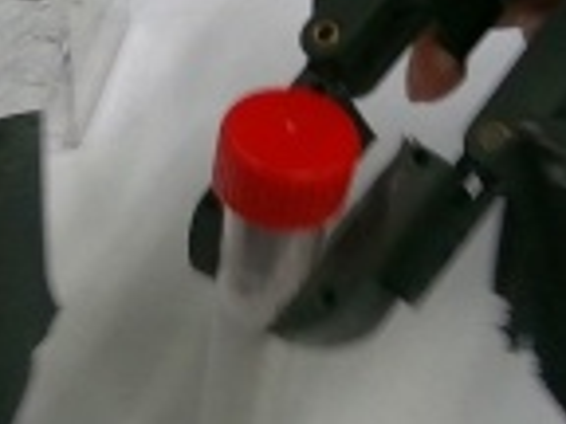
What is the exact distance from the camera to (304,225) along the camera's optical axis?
0.128m

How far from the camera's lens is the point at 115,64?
345 mm

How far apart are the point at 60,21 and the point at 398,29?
0.471ft

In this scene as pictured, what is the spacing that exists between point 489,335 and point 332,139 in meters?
0.177

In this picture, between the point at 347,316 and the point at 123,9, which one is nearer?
the point at 347,316

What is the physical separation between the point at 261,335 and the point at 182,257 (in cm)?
14.2

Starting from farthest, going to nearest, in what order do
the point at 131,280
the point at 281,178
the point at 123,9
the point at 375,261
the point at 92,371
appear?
1. the point at 123,9
2. the point at 131,280
3. the point at 92,371
4. the point at 375,261
5. the point at 281,178

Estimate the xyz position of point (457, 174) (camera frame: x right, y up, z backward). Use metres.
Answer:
(0.028, 0.006, -0.141)

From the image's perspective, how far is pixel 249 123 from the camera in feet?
0.412

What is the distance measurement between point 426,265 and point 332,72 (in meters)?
0.039

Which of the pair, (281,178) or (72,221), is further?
(72,221)

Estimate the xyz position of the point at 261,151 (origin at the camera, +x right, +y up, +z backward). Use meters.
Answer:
(-0.003, 0.009, -0.122)

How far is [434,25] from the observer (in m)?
0.181

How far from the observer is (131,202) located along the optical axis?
11.86 inches

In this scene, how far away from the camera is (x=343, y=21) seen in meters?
0.156

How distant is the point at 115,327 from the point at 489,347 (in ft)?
0.389

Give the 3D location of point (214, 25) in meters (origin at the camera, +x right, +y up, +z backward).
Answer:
(-0.031, 0.082, -0.369)

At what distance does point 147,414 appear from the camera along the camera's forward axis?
0.827 feet

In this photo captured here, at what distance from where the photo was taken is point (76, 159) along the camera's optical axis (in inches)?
12.27

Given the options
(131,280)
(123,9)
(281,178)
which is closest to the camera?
(281,178)

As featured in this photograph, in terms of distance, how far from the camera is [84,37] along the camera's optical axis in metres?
0.299

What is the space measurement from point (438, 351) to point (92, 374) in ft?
0.356
